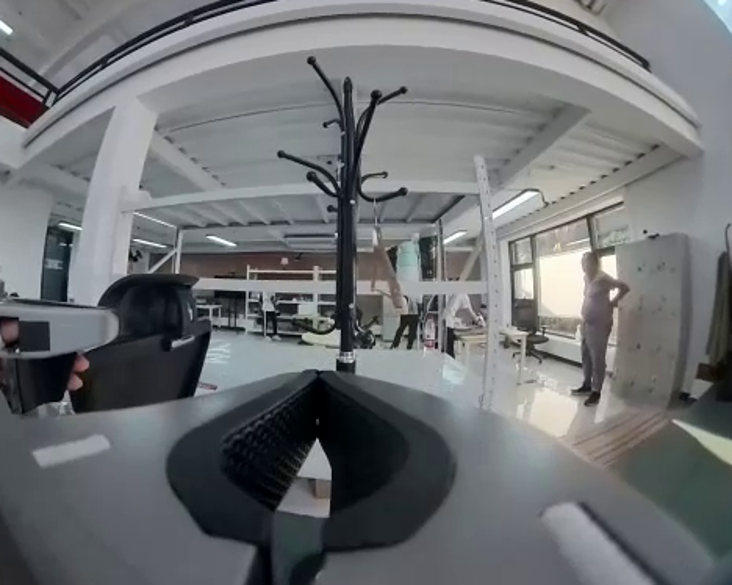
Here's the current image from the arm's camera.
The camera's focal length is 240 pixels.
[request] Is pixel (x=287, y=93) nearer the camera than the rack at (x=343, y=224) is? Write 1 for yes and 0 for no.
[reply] 0
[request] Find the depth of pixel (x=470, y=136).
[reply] Roughly 1.97 m from the viewpoint.
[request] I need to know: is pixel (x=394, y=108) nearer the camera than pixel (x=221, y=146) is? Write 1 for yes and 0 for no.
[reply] 1
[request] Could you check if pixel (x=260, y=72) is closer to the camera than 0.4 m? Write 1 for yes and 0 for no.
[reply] 0
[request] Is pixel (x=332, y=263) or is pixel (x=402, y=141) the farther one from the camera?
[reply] Pixel (x=332, y=263) is deeper.
